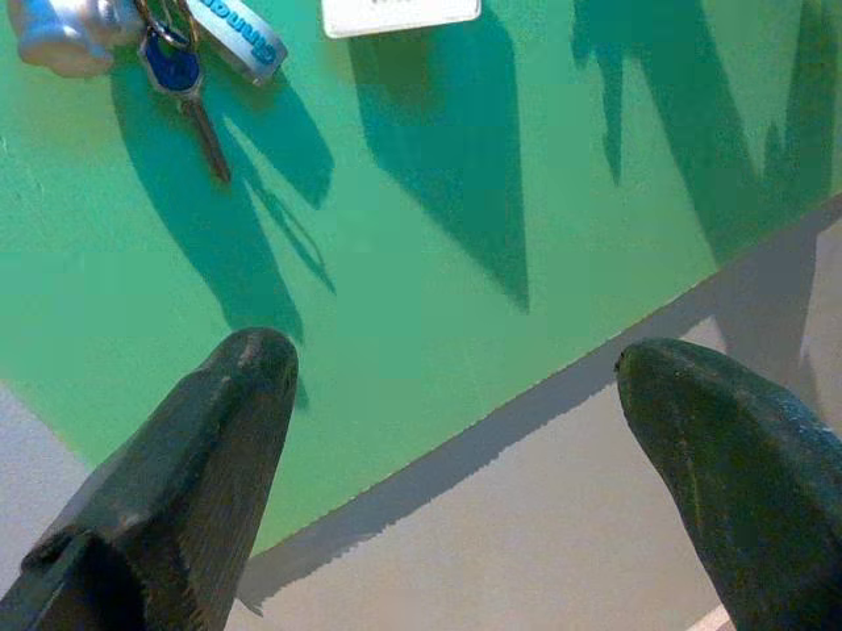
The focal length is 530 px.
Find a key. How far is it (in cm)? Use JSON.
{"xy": [174, 69], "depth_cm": 15.6}
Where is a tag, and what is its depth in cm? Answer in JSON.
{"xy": [349, 19], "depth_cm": 16.4}
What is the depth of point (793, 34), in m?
0.29
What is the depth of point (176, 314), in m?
0.20
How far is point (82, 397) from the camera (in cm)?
20.1
